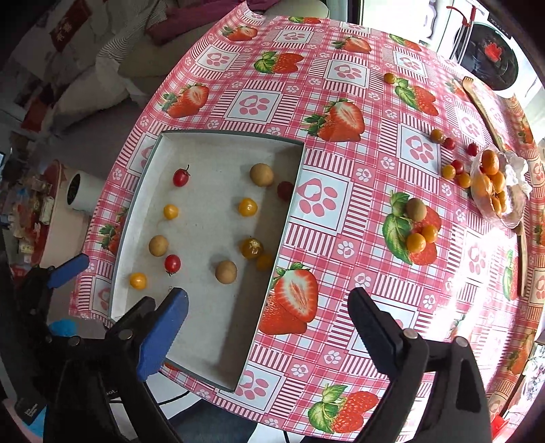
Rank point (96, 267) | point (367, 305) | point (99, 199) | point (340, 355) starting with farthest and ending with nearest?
1. point (96, 267)
2. point (99, 199)
3. point (340, 355)
4. point (367, 305)

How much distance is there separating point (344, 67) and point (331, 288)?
0.355 m

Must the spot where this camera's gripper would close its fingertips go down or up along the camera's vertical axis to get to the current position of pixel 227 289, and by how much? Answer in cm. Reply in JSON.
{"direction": "down", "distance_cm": 2.9}

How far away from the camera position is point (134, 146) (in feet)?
0.853

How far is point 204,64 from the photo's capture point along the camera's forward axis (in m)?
0.297

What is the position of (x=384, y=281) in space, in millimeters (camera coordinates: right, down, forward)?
(132, 55, 205)

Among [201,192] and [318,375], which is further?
[201,192]

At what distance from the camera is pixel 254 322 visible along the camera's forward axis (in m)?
0.220

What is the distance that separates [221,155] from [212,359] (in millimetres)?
263

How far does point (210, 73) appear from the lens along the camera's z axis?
0.303m

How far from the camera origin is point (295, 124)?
0.842 feet

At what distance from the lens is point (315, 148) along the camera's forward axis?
0.803 ft

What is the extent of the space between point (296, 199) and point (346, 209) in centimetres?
5.9

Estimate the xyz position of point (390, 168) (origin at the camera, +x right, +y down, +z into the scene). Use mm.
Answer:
(156, -81, 223)

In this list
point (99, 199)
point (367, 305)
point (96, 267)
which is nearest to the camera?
point (367, 305)

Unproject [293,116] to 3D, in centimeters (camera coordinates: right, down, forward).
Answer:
(3.7, -16.3, 25.9)

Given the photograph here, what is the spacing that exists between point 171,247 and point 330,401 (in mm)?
285

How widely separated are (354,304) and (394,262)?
0.155 metres

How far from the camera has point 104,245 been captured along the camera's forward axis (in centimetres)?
25.6

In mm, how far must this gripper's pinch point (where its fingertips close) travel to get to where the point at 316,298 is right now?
108

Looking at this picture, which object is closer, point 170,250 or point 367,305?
point 367,305

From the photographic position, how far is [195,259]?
0.243m

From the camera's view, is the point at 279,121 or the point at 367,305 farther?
the point at 279,121

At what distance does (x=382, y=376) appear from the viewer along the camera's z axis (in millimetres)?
183

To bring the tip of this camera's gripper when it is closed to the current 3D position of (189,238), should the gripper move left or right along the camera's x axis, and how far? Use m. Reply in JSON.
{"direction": "left", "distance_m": 0.097}

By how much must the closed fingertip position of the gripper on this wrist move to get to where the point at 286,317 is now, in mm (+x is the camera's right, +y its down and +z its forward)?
(20, 57, 90)

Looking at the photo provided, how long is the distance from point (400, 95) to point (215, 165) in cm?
31.9
